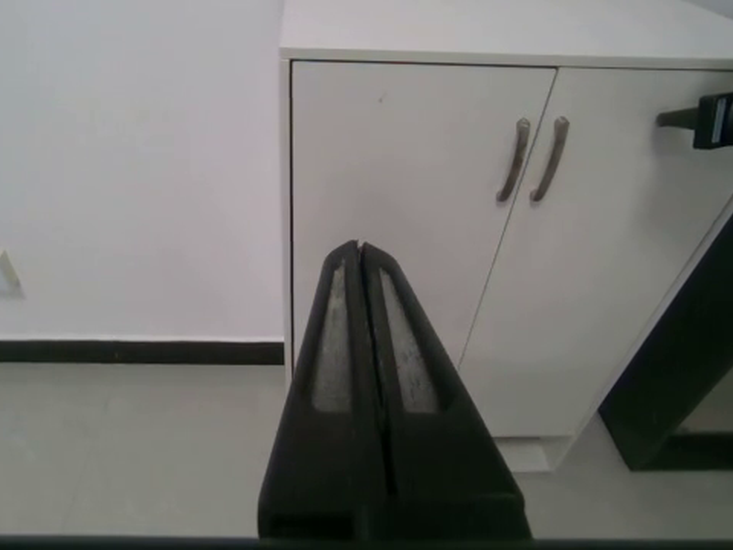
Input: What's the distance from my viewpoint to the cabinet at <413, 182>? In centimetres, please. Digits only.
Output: 52.7
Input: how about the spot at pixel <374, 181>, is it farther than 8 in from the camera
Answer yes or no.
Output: yes
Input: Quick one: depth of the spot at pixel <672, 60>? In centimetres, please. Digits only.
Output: 48.5
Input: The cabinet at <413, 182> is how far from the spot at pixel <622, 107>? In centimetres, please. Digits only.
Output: 20.9
